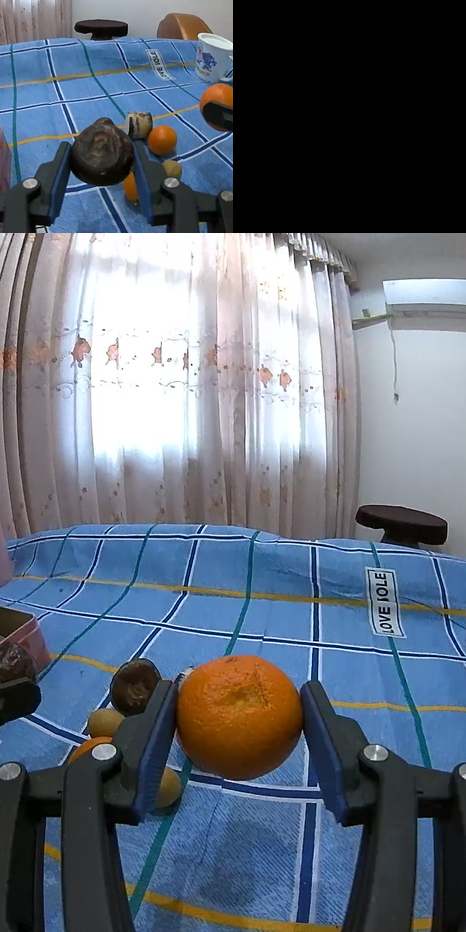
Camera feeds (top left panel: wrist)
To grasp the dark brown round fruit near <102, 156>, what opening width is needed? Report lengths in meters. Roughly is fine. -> The dark brown round fruit near <102, 156> measures 0.04 meters across.
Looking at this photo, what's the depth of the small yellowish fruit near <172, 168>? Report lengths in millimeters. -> The small yellowish fruit near <172, 168> appears at a camera distance of 169 millimeters.
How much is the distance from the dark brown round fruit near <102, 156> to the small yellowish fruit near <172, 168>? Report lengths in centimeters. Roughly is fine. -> Between the dark brown round fruit near <102, 156> and the small yellowish fruit near <172, 168>, the distance is 10 centimeters.
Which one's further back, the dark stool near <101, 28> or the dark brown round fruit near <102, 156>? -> Comparing how far the dark stool near <101, 28> and the dark brown round fruit near <102, 156> are from the camera, the farther is the dark stool.
